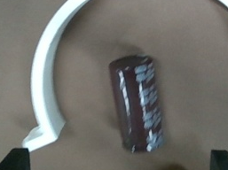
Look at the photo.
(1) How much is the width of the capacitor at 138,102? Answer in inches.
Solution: It measures about 1.2in.
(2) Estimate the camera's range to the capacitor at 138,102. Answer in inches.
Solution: Approximately 8.9in.
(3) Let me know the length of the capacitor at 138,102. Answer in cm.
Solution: Around 6.6cm long.
